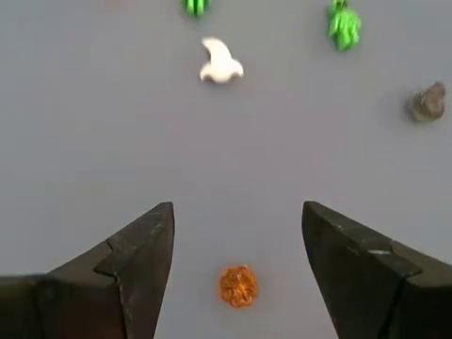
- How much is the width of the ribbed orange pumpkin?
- about 1 inch
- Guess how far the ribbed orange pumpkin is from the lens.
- about 7 inches
